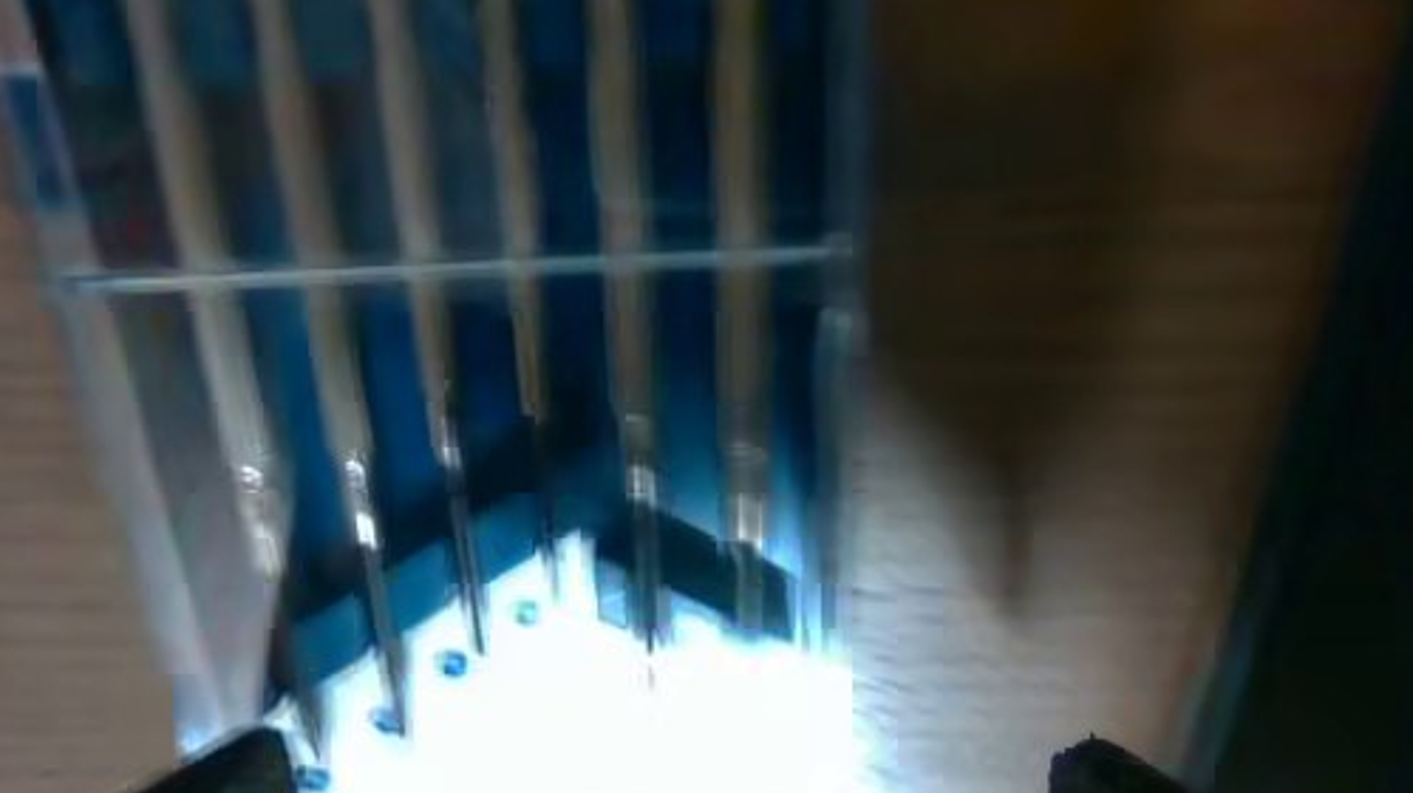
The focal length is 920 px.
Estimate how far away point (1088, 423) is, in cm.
10.2
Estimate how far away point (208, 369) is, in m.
0.096
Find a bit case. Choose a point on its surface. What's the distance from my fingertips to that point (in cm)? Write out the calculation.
Where the fingertips would meet: pixel (668, 785), depth ≈ 9.5 cm
Bit case: pixel (440, 188), depth ≈ 8.8 cm
Ahead = object depth − fingertip depth = 8.8 − 9.5 = -0.7 cm
Right of the fingertips ≈ -2.2 cm
Down from the fingertips ≈ -6.0 cm
Distance = √(ahead² + right² + down²) = √((-0.7)² + (-2.2)² + (-6.0)²) = 6.4 cm
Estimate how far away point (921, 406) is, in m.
0.101
